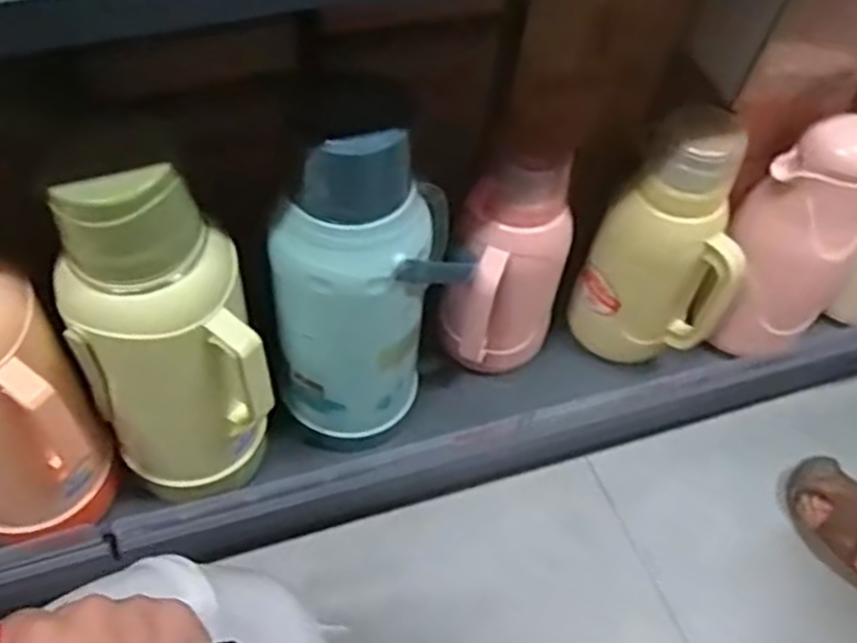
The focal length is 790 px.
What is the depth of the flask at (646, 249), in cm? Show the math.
Endpoints: (736, 116), (612, 362)
Actual size ≈ 28.8 cm
Apparent size = √((736 − 612)² + (362 − 116)²) = 275 px
Distance = focal length × actual size / apparent size = 790 × 28.8 / 275 = 82.7 cm
